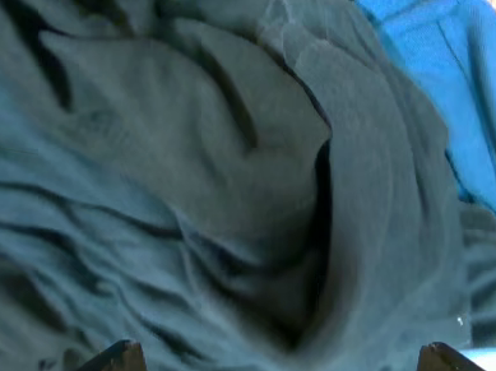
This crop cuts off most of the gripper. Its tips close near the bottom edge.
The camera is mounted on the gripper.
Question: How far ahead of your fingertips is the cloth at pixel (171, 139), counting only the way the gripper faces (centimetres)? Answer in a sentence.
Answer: Along the gripper's pointing direction, the cloth at pixel (171, 139) lies ahead of the fingertips by 6.6 cm.

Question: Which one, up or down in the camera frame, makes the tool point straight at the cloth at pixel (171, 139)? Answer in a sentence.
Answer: To point straight at the cloth at pixel (171, 139), the robot's hand shifts in its camera picture up.

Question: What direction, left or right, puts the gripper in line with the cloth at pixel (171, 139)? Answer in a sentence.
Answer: In this image, the cloth at pixel (171, 139) sits on the gripper's left.

